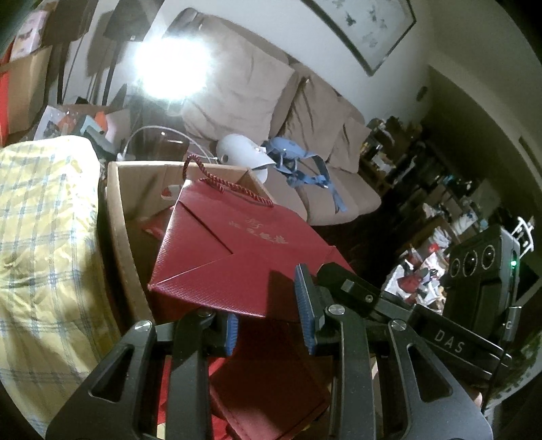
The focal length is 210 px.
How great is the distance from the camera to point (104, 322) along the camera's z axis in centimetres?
12.8

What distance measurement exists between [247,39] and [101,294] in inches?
42.46

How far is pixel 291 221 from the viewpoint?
21.4 cm

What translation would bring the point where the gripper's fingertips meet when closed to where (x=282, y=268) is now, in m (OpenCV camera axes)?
(0.009, -0.001, 0.005)

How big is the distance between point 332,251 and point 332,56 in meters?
1.647

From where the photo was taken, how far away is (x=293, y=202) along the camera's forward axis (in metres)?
0.874

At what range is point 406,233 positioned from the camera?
1693 mm

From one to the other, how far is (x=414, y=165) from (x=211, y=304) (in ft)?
14.111

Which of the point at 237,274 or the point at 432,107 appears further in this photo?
the point at 432,107

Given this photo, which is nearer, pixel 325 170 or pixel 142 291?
pixel 142 291

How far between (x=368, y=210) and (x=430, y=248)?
24.13 inches

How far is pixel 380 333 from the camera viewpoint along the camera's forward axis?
6.7 centimetres

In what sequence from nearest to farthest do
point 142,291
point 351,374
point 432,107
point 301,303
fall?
point 351,374
point 301,303
point 142,291
point 432,107

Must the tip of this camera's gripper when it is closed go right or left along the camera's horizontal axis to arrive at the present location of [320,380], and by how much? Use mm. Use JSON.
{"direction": "right", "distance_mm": 49}

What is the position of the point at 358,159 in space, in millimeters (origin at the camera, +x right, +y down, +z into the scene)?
(835, -543, 1782)

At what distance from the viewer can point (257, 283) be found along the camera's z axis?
114 mm

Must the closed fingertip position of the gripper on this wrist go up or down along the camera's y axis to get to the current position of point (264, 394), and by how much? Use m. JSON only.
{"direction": "down", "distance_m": 0.104}

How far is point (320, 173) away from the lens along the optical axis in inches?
43.58

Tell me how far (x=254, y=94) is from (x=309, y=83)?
0.424 m

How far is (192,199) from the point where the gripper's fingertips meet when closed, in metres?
0.090

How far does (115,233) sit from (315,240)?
19.2cm

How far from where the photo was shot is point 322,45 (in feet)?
3.471

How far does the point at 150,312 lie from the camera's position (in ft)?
0.434

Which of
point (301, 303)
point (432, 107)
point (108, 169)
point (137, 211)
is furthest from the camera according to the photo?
point (432, 107)

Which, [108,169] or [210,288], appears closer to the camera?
[210,288]

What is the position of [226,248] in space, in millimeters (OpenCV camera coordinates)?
(-28, 19, 130)

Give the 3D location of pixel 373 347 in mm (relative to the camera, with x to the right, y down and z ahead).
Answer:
(42, 53, 65)
